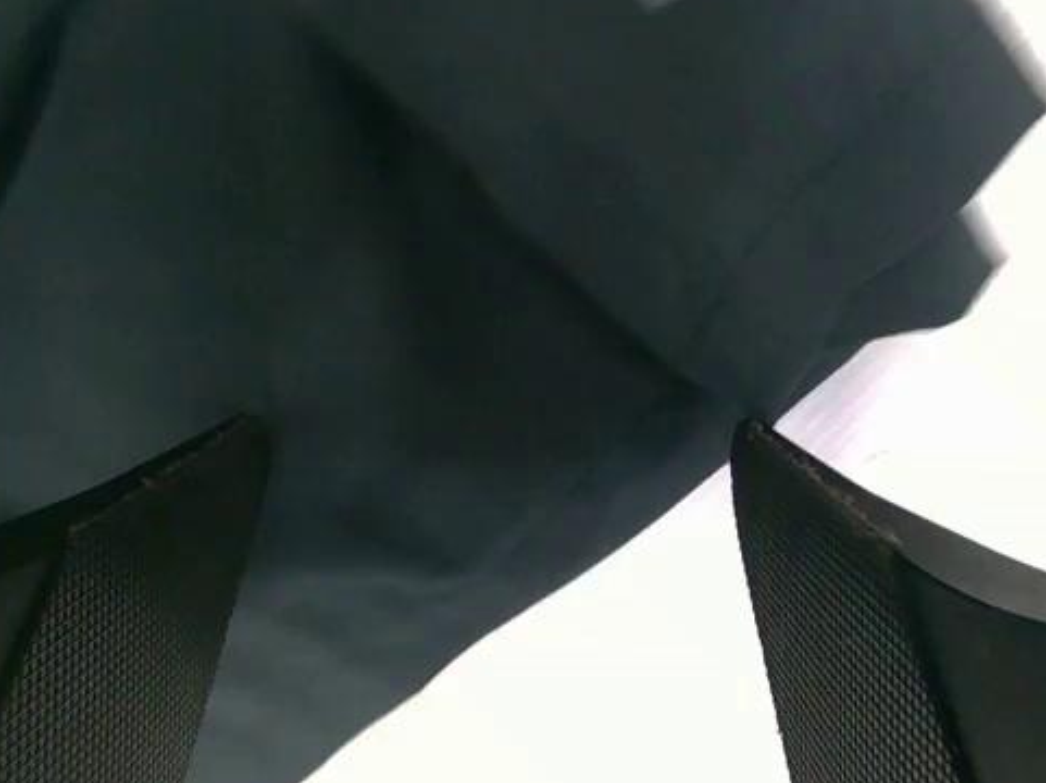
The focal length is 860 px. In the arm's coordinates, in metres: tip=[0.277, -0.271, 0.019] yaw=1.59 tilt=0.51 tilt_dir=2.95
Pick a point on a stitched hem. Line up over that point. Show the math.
Stitched hem: pixel (812, 272)
Spot straight below the gripper: (491, 419)
Offset right in the image ≈ 0.053 m
Offset up in the image ≈ 0.029 m
Image right, in the arm's axes = (cos(yaw), sin(yaw)) = (cos(1.59), sin(1.59)) = (-0.019, 1.000)
Image up, in the arm's axes = (-sin(yaw), cos(yaw)) = (-1.000, -0.019)
Move = offset right * image right + offset up * image up = 0.053 * (-0.019, 1.000) + 0.029 * (-1.000, -0.019) = (-0.030, 0.052) m
New position = tip + move = (0.277, -0.271) + (-0.030, 0.052) = (0.247, -0.219) m
Distance to move = sqrt((-0.030)^2 + 0.052^2) = 0.060 m
Lined up before the move (within 0.02 m)? 0.060 >= 0.02, so no
